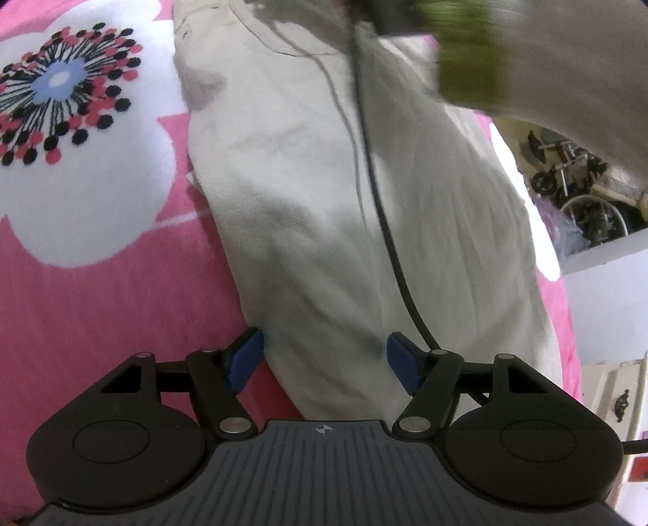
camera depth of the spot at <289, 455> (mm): 54
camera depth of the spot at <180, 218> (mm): 131
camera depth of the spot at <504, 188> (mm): 226
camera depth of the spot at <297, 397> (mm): 131
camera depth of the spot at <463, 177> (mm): 207
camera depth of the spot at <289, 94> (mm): 166
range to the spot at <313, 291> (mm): 139
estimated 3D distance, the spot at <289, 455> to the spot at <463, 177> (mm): 218
